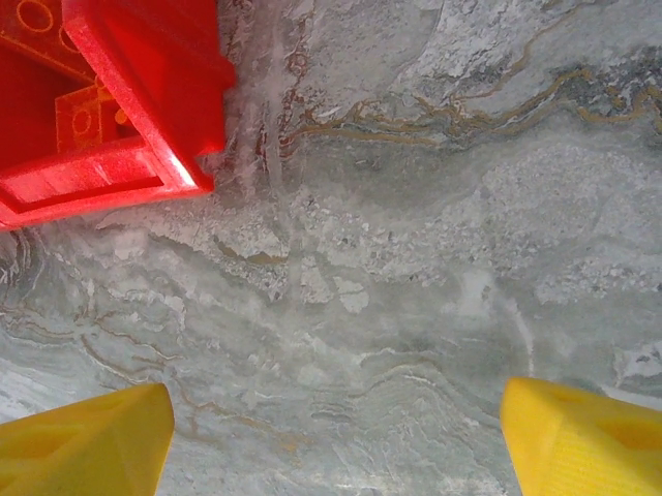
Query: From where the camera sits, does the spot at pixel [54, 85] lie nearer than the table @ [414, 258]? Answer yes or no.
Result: no
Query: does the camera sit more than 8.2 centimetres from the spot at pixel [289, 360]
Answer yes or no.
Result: yes
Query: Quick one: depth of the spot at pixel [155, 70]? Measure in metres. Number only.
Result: 0.144
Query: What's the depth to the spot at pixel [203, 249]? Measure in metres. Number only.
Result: 0.191
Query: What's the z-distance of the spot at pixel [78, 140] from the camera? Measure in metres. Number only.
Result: 0.202
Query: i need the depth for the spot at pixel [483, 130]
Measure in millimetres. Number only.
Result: 144
